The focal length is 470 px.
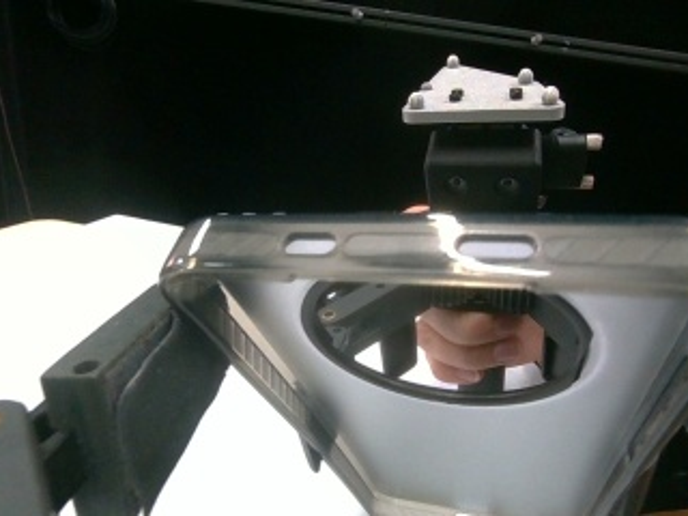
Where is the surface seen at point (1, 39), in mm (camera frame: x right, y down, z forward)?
(-844, -541, 1222)

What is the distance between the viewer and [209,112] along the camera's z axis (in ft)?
4.254

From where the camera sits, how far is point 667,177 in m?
0.982

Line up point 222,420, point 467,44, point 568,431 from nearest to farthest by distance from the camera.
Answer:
point 568,431, point 222,420, point 467,44

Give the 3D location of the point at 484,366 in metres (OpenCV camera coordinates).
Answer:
(0.068, 0.052, 0.218)

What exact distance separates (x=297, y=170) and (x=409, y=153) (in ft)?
1.024

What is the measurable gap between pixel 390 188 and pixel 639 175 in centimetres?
58.5

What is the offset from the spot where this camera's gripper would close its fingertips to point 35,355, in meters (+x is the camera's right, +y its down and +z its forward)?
(-0.215, 0.056, 0.200)

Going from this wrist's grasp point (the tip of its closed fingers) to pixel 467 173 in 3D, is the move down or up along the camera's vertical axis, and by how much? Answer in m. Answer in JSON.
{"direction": "up", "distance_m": 0.040}

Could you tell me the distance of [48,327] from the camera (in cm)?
34.3

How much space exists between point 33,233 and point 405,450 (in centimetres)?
59.4

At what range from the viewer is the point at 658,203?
100.9cm

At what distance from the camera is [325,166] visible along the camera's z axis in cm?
123.8

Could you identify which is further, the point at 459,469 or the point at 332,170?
the point at 332,170

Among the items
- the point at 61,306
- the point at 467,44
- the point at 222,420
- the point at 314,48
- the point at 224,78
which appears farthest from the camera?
the point at 224,78

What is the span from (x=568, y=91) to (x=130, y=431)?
44.46 inches

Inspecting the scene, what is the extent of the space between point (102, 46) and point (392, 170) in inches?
34.71

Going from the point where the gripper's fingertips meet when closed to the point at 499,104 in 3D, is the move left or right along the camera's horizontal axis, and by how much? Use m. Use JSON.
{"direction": "right", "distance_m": 0.038}

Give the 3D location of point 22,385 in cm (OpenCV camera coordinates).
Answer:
(-18.3, 7.3, 28.2)

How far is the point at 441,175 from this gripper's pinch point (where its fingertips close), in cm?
8.8

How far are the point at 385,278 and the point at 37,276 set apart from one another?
1.456 feet

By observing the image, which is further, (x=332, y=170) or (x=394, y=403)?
(x=332, y=170)

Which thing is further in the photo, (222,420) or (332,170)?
(332,170)

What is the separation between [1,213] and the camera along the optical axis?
4.330 feet

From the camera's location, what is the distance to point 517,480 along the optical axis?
0.088 meters

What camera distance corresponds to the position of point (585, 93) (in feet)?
3.169

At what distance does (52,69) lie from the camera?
135.4 centimetres
